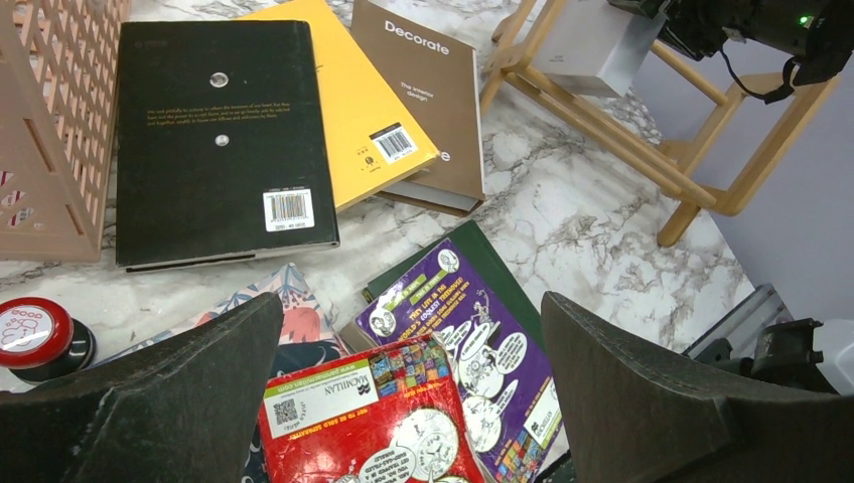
For a loop over y counting up from 0 in top-left-origin pixel coordinates, which is reached first, the yellow book at column 381, row 148 or the red cartoon-cover book at column 363, row 425?
The yellow book
If the red cartoon-cover book at column 363, row 425 should be pushed toward the black book at column 224, row 195, do the fingers go on its right or left side in the camera image?
Right
Which side of the black book at column 224, row 195 would you tap to send it away from the middle of the picture, left or right?
Right
